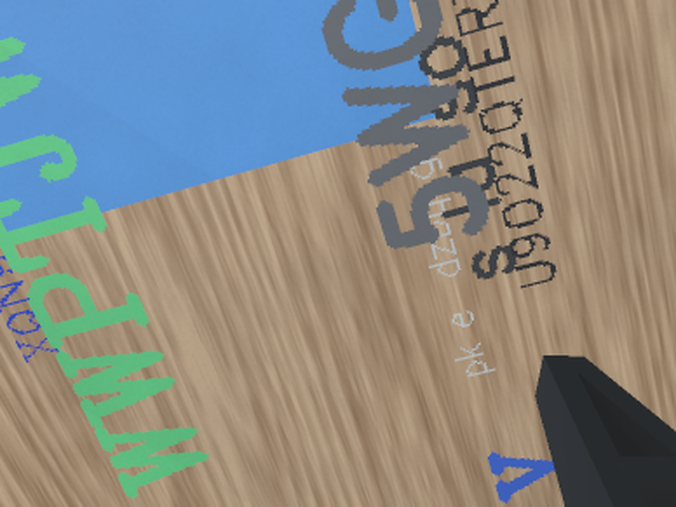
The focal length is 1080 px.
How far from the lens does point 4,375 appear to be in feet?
0.864

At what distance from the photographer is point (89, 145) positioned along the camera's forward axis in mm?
231

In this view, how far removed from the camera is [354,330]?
264mm

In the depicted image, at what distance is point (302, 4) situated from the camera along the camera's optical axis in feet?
0.715

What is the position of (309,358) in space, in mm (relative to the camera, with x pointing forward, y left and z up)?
(268, 7, -25)

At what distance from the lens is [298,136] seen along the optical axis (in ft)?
0.769

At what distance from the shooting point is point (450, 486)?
295 mm

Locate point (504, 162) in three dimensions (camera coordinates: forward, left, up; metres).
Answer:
(0.242, -0.036, 0.020)

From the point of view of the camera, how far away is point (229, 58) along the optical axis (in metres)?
0.223

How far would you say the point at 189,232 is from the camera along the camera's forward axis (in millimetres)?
245

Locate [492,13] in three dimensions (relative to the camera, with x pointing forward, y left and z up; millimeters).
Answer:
(223, -31, 49)

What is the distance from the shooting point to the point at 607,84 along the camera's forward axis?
0.234 m
